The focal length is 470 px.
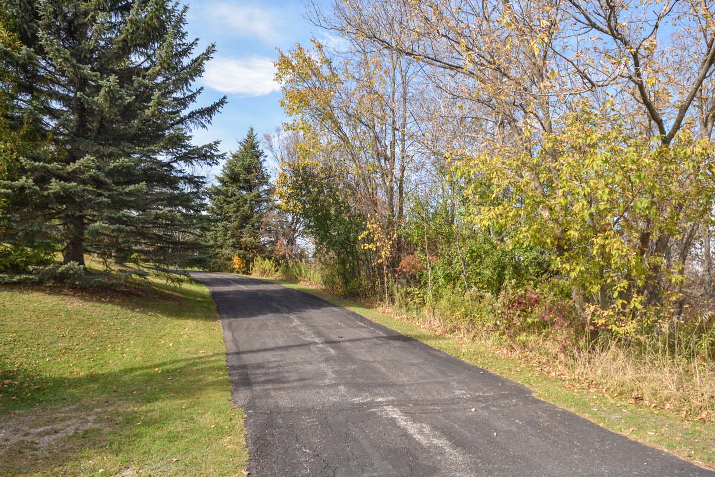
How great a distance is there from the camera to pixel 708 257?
40.1 ft

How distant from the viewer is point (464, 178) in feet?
32.4

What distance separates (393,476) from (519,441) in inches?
60.9

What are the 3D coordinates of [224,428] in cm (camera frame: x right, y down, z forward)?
(-151, 216, 519)

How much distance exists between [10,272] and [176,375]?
7.46 m

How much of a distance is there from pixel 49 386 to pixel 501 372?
6.92m

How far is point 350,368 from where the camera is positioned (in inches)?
304

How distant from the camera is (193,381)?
7.11 m

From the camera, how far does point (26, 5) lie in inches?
490

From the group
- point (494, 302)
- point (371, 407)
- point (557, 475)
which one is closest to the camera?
point (557, 475)

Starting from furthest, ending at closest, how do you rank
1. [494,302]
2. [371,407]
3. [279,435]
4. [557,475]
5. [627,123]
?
[494,302]
[627,123]
[371,407]
[279,435]
[557,475]

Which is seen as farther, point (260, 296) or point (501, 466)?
point (260, 296)

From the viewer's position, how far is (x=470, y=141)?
12.0 meters

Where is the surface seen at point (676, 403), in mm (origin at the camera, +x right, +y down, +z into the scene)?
(3893, 2036, 5913)

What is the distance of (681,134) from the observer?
7.09 meters

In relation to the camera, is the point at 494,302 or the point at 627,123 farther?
the point at 494,302

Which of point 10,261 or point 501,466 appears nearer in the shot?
point 501,466

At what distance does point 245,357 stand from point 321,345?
1.62 metres

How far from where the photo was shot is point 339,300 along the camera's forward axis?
1773 cm

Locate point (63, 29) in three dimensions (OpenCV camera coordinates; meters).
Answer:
(-8.43, -5.96, 13.48)

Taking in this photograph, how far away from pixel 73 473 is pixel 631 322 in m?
7.31

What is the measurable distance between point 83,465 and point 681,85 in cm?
1133

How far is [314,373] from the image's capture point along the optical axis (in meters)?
7.44
